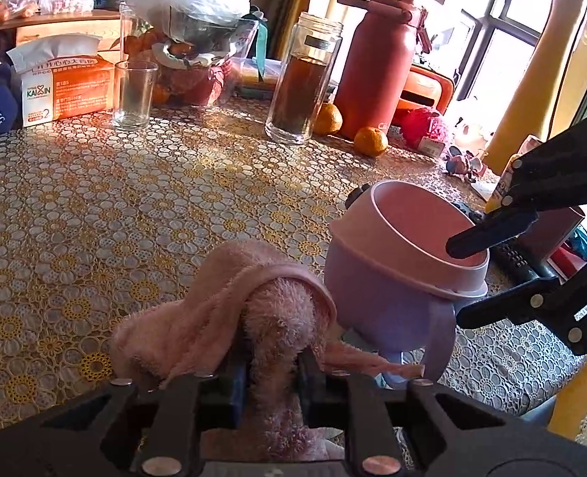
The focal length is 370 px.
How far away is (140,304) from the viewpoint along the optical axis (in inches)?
8.83

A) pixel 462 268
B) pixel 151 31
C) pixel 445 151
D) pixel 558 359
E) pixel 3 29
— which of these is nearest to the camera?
pixel 462 268

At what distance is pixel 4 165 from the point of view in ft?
0.964

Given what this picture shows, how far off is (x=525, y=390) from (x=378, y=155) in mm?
381

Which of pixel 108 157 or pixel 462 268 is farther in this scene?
pixel 108 157

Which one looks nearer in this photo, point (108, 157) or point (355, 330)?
point (355, 330)

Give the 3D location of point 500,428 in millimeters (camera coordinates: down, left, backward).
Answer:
(40, -46, -64)

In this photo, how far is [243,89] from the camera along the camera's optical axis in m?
0.595

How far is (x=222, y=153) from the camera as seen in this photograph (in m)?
0.417

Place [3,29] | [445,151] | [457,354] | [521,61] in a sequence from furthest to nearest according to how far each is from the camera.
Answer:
[521,61]
[3,29]
[445,151]
[457,354]

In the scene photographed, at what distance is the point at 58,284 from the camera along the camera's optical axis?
21.3cm

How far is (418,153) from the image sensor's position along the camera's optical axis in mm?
640

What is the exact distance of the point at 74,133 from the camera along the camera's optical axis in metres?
0.375

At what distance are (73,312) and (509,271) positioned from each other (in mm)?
440

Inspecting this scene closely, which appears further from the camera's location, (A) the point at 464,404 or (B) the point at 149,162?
(B) the point at 149,162

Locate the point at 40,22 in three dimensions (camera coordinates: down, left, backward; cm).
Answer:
(-89.6, 98.1, -105.4)

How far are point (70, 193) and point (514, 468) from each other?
1.145 ft

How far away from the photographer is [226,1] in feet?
1.519

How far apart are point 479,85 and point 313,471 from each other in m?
3.120

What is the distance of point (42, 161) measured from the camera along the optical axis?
1.038 feet

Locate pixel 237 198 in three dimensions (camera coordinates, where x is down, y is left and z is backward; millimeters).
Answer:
(-38, 53, -352)

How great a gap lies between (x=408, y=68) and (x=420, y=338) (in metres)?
0.466

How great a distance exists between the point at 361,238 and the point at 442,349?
0.074 metres
